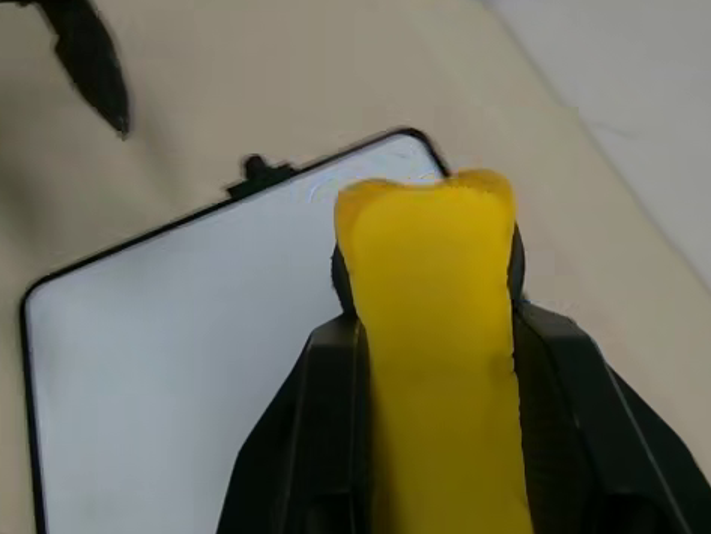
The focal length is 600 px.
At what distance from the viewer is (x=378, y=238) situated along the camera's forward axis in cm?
8.9

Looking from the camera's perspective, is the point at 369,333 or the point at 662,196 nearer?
the point at 369,333

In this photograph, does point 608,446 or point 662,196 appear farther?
point 662,196

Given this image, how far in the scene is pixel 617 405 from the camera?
0.066 metres

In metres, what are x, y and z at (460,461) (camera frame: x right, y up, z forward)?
(0.015, -0.027, 0.083)

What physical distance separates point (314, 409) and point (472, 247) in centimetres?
3.5

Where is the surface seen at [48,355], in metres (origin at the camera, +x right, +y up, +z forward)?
(-0.128, -0.037, 0.252)

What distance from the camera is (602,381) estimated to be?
0.228 ft

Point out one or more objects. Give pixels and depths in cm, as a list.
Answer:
- eraser (439, 381): 8.5 cm

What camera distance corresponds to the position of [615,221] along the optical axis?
55.6 cm

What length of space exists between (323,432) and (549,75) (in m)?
0.695

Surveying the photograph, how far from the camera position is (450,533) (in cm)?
8.1

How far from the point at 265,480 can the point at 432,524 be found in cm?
3.0

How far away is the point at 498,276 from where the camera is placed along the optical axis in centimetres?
8.7

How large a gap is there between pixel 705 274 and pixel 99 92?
0.535 m

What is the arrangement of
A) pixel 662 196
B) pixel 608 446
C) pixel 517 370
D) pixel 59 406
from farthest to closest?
pixel 662 196, pixel 59 406, pixel 517 370, pixel 608 446

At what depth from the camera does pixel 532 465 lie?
79mm

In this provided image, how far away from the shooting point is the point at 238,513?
6.1 centimetres
